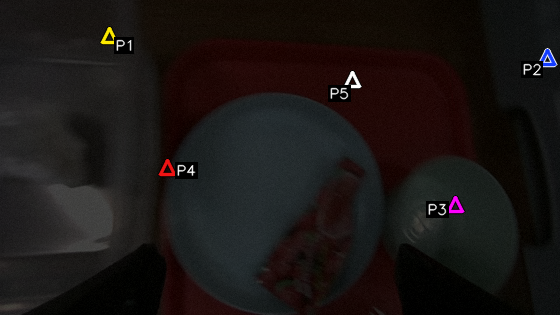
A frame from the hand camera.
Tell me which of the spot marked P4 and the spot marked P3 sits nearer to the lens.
spot marked P4
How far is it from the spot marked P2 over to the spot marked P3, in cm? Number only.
17
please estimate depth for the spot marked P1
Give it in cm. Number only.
25
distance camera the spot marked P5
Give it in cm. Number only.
29
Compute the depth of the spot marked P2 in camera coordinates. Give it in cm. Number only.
28
